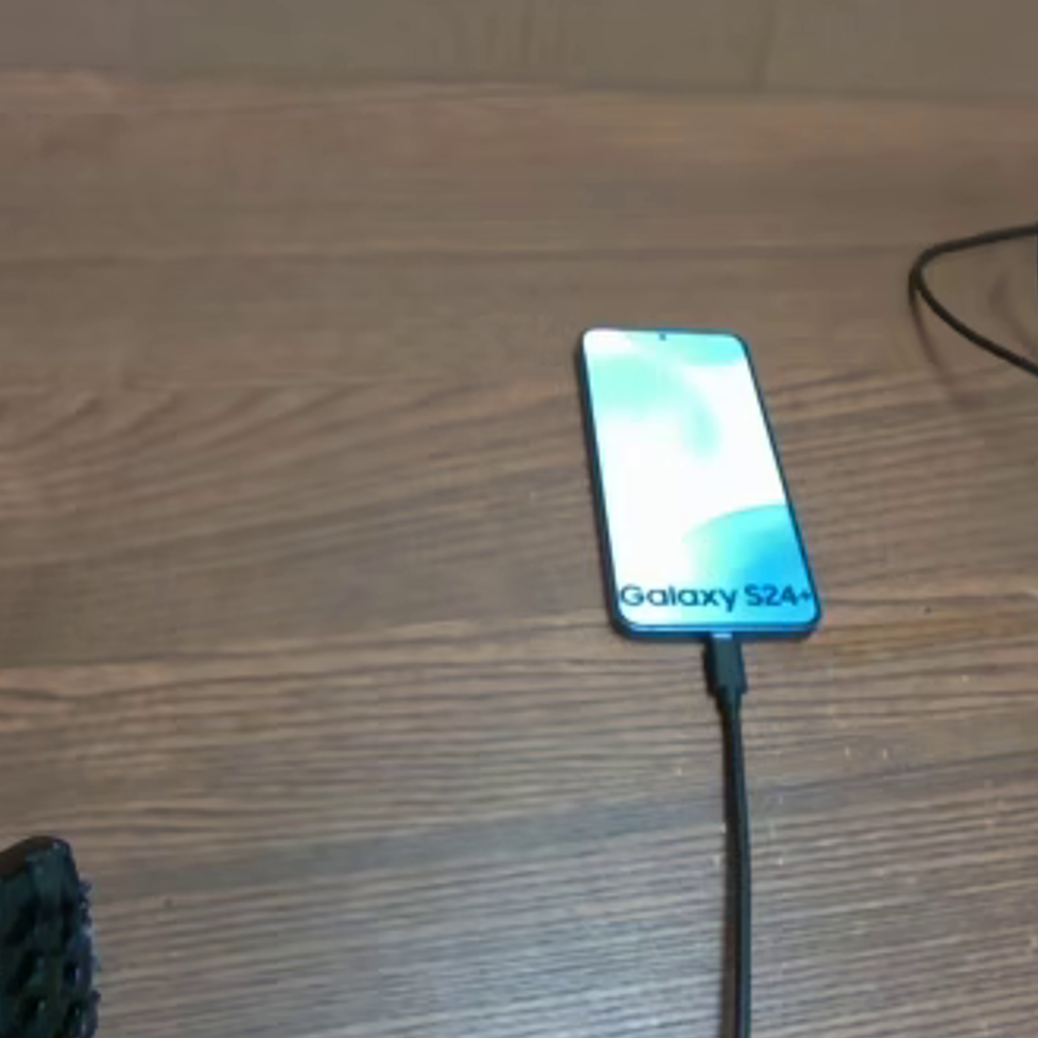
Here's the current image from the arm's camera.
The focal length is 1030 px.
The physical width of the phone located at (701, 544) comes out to 7.5 centimeters.
